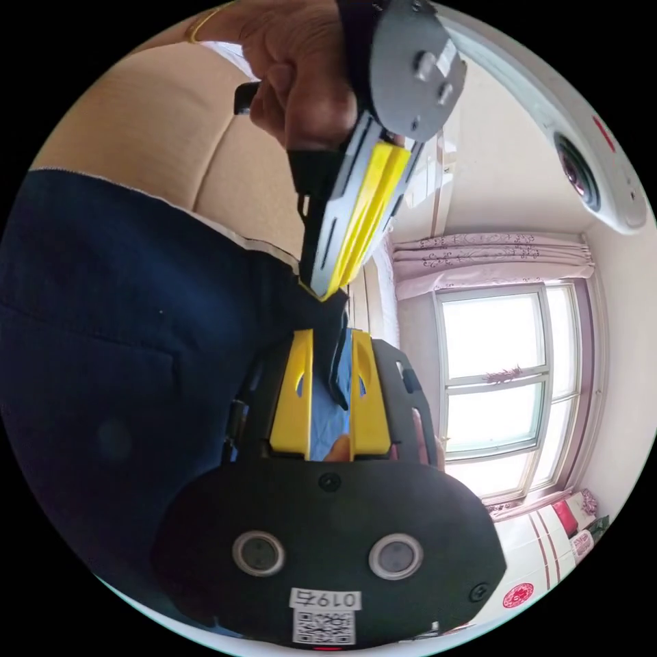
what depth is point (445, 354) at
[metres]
3.390m
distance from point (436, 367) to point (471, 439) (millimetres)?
2047mm
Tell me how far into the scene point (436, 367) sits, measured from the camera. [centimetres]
337.8cm
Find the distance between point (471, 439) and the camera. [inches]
130.1in
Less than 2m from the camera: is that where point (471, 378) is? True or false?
false
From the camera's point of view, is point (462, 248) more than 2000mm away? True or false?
true
